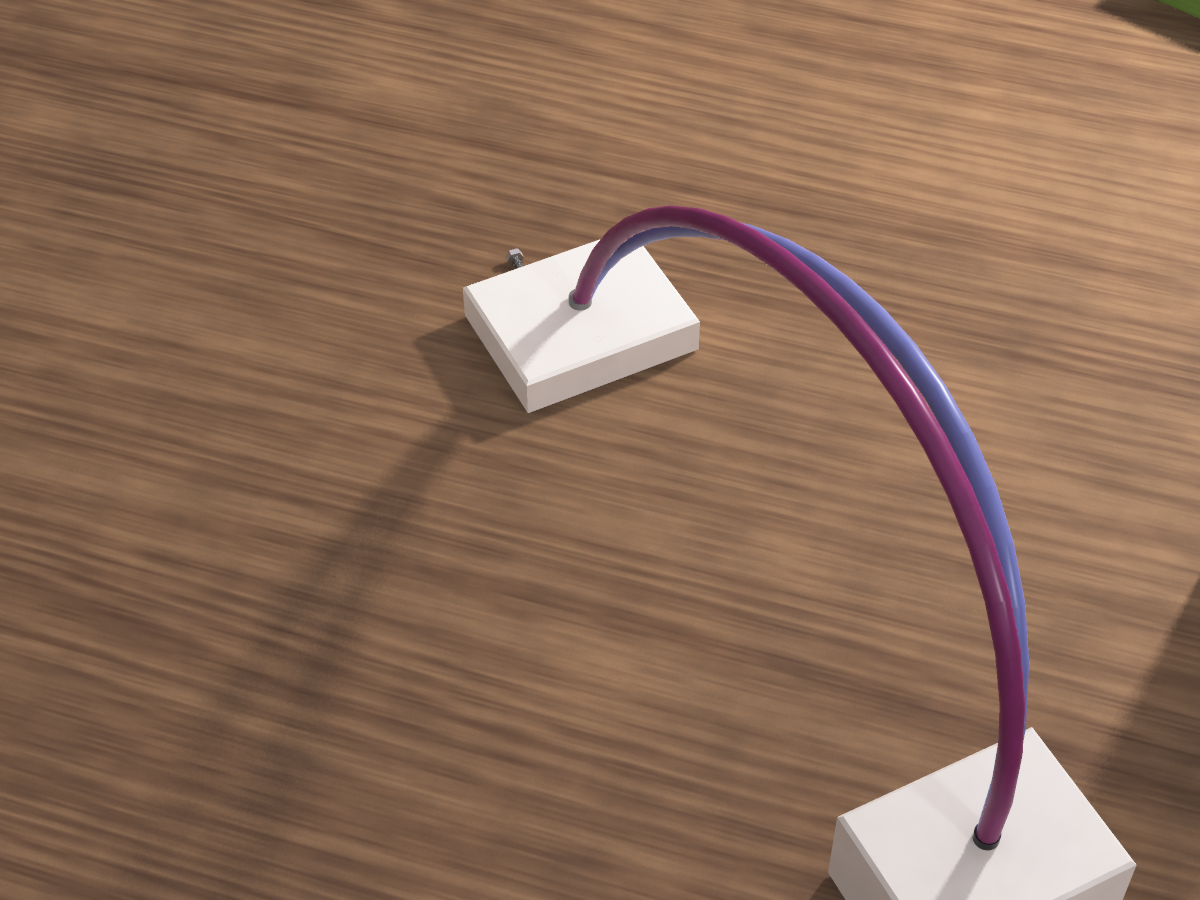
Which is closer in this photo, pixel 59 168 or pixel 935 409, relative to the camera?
pixel 935 409

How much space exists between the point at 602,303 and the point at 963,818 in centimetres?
39.6

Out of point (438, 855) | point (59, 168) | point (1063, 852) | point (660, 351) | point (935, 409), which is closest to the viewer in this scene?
point (935, 409)

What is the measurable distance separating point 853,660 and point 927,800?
0.427 ft

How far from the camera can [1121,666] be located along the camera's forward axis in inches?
40.71

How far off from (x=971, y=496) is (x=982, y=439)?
1.107 feet

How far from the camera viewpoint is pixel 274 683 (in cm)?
103.0

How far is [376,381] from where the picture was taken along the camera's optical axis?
1.167 meters

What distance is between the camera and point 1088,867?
897mm

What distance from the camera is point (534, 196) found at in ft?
4.165

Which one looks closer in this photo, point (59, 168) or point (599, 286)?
point (599, 286)

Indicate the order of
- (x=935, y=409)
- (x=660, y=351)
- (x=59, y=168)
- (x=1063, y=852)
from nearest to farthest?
1. (x=935, y=409)
2. (x=1063, y=852)
3. (x=660, y=351)
4. (x=59, y=168)

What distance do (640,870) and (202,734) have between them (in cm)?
23.3

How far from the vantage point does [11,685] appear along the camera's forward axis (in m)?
1.030

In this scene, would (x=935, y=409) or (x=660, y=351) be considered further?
(x=660, y=351)

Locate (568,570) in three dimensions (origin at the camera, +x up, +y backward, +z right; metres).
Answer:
(-0.065, -1.076, -0.017)

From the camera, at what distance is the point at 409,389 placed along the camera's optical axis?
3.814ft

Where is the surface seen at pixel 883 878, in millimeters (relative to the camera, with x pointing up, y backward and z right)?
(-191, -894, 126)

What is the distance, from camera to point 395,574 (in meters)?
1.075

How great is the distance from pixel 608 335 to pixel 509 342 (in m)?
0.057

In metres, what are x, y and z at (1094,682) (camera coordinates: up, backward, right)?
(-0.119, -1.028, 0.253)

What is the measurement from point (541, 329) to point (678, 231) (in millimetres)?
148

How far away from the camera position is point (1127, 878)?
35.70 inches
